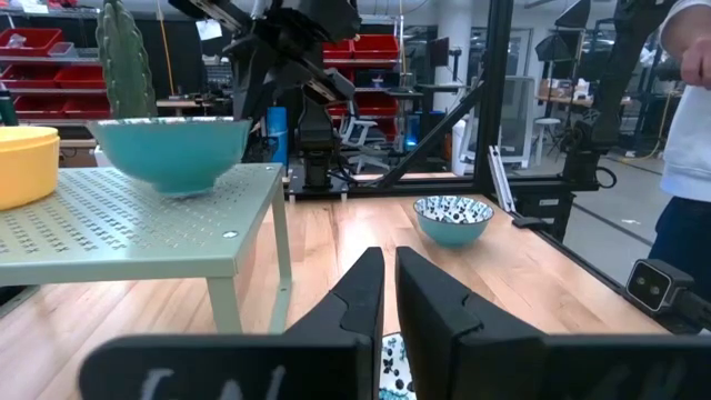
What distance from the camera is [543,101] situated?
352.0 centimetres

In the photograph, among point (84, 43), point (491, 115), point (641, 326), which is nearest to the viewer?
point (641, 326)

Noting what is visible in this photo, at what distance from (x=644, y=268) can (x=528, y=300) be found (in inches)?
4.98

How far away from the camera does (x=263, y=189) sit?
0.318m

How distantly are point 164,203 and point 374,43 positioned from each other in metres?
4.615

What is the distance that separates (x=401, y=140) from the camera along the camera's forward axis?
3.650m

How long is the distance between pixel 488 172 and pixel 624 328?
17.96 inches

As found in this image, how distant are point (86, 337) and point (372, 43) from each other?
461.7cm

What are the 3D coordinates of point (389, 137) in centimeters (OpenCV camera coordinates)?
(32.5, -69.9, 380.7)

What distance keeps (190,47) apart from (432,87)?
3.144m

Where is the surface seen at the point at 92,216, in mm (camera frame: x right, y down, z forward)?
(-196, 9, 263)

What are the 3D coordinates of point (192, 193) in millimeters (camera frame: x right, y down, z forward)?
(-142, -8, 307)

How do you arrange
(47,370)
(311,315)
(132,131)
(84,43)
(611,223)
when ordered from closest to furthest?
(311,315) < (132,131) < (47,370) < (611,223) < (84,43)

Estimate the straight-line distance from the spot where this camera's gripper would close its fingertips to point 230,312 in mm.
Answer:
139

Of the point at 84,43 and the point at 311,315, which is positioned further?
the point at 84,43

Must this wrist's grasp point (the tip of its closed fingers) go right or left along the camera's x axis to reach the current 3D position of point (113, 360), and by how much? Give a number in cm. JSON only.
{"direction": "left", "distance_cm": 3.4}

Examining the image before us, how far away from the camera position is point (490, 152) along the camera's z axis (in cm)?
77.0

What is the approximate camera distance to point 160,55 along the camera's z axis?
442.8 centimetres

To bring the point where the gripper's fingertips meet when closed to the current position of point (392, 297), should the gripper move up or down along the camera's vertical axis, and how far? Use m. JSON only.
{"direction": "down", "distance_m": 0.093}

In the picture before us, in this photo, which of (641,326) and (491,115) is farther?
(491,115)

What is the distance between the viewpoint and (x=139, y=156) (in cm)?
24.9

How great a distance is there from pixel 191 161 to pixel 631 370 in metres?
0.275

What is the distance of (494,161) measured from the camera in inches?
29.74

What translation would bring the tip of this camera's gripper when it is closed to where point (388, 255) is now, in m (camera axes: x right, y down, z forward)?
(0.033, 0.057, 0.419)

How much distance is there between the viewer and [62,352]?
0.340 m

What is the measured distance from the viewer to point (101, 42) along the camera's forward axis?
571 mm

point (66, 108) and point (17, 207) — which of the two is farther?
point (66, 108)
